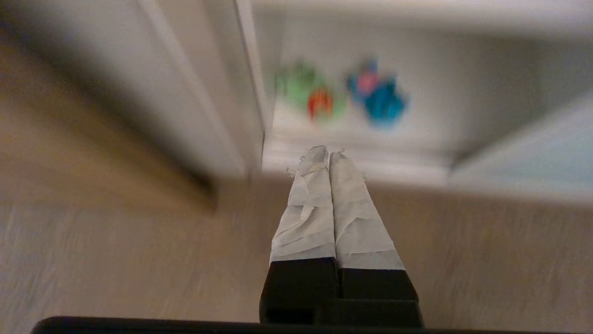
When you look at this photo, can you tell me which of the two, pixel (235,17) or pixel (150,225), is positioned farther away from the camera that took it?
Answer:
pixel (150,225)
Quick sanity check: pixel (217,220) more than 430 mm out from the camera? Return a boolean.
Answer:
true
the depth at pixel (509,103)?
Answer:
around 864 mm
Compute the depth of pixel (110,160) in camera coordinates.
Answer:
around 377 mm
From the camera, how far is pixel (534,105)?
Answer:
around 865 mm
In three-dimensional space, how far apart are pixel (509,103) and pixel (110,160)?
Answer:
around 999 mm
